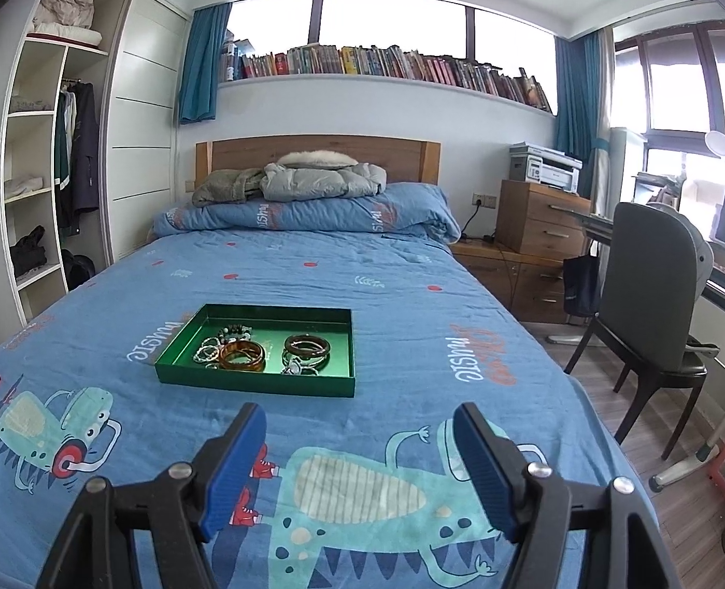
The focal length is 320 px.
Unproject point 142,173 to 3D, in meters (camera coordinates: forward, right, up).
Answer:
(1.492, -1.326, 0.770)

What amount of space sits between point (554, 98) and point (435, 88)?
0.91m

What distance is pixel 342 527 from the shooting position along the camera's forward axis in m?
0.24

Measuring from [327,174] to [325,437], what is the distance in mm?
1365

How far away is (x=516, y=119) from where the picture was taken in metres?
1.74

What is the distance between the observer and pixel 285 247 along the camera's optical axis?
1164 mm

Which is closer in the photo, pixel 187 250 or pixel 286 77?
pixel 187 250

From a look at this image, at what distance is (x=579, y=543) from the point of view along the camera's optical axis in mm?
188

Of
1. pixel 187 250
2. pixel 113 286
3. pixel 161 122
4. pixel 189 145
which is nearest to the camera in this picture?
pixel 113 286

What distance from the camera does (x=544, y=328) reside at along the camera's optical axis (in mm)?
1771

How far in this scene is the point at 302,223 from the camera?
1.45m

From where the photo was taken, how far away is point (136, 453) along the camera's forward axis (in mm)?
280

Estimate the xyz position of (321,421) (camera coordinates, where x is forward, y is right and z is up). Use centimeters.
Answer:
(37.1, -5.2, -15.8)

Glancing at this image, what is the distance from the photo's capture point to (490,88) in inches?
65.88

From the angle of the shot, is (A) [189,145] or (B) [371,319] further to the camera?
(A) [189,145]

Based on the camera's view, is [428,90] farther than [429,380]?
Yes

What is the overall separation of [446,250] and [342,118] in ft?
3.61

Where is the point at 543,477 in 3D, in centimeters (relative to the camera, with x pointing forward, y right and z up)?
(6.4, 4.9, -4.8)

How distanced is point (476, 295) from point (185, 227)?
139.0 cm

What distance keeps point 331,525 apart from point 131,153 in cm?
200.8

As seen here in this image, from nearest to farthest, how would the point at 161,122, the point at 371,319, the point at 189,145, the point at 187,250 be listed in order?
the point at 371,319, the point at 187,250, the point at 161,122, the point at 189,145

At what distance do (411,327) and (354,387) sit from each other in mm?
252

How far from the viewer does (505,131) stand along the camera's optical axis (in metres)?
1.77
